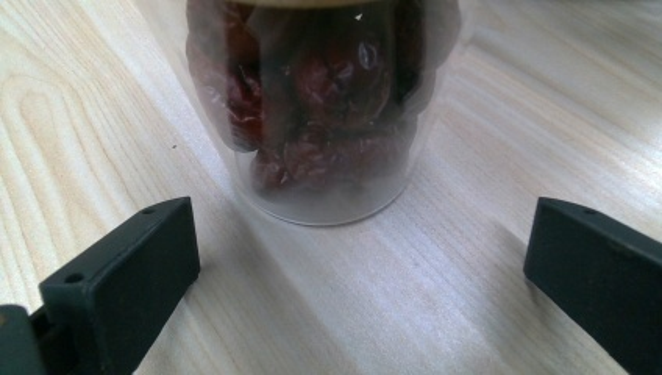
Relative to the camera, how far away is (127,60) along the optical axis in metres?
0.197

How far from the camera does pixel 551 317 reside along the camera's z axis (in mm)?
129

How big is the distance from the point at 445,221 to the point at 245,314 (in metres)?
0.091

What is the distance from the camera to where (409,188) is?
0.156 m

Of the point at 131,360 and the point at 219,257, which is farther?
the point at 219,257

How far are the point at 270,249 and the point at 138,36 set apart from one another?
16.4 cm

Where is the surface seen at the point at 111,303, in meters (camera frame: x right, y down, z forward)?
(-0.042, 0.022, 0.064)

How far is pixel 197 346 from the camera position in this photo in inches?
4.81

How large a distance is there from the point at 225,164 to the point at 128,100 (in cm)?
7.3

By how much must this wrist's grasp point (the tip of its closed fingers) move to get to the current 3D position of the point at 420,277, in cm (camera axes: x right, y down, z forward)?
(2.7, 3.0, 2.4)

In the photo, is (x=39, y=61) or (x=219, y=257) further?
(x=39, y=61)

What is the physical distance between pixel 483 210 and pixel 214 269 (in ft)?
0.387

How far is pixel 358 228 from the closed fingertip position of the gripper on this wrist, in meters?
0.036

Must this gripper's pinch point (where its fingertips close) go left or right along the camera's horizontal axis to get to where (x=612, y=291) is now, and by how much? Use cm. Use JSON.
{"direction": "right", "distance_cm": 5.5}

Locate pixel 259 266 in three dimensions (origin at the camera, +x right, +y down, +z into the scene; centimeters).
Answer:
(-2.9, 3.2, 13.9)

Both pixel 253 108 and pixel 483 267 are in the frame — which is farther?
pixel 483 267

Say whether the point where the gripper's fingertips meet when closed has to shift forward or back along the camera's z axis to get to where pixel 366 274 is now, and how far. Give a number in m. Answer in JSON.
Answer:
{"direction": "forward", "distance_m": 0.025}

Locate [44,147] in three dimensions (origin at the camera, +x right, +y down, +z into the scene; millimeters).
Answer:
(-143, -20, 168)

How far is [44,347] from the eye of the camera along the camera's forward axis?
5.5cm

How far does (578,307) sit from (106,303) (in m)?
0.108

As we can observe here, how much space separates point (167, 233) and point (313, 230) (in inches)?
2.76

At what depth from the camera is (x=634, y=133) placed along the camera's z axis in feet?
0.558

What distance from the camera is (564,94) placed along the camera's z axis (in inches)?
7.20

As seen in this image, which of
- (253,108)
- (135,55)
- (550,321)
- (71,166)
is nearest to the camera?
(253,108)

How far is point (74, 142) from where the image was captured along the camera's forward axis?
16.9 centimetres

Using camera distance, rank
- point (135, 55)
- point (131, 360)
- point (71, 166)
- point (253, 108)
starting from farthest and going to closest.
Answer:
point (135, 55) > point (71, 166) > point (253, 108) > point (131, 360)

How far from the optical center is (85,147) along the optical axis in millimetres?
168
